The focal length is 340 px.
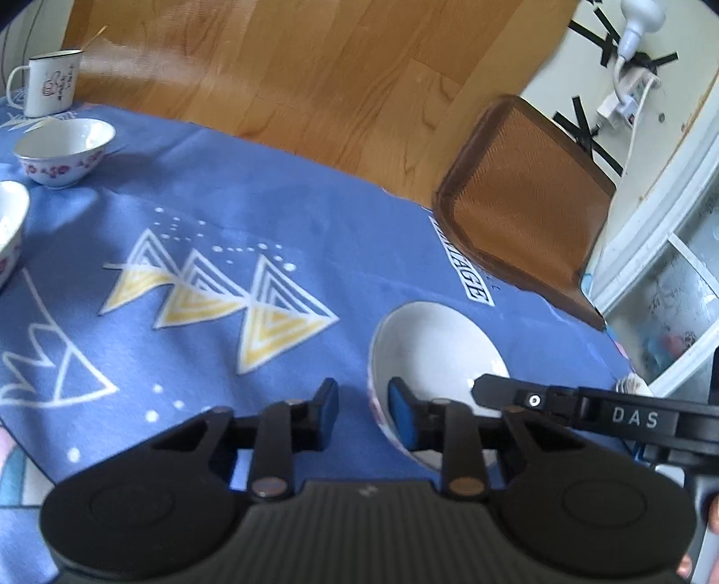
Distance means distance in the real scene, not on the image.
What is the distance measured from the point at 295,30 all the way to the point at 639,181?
72.9 centimetres

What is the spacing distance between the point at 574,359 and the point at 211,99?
586 mm

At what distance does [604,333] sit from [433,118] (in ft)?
1.51

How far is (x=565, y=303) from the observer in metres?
0.45

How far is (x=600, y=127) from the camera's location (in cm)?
43.1

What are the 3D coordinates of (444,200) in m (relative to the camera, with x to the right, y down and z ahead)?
(0.119, -0.169, 0.495)

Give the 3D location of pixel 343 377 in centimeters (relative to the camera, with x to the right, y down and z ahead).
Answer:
(-1.4, 3.8, 18.1)

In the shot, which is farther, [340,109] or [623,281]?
[623,281]

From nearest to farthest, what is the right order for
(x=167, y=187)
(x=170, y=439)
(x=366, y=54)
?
(x=170, y=439) → (x=167, y=187) → (x=366, y=54)

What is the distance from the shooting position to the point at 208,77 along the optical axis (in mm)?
359

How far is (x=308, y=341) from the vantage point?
18.8 centimetres

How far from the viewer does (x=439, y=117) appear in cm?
44.5

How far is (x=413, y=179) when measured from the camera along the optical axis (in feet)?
1.62

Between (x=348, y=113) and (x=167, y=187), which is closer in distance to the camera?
(x=167, y=187)

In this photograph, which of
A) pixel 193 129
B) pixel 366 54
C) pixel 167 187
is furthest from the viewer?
pixel 366 54

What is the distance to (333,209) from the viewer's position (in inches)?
12.64

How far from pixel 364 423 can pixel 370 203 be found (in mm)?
281

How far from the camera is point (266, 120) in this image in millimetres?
406

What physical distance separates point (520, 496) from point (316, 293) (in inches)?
7.25

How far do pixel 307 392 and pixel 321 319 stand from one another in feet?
0.18

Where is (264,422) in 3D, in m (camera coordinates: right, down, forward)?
(-0.029, 0.032, 0.086)

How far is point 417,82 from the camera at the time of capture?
40.6cm
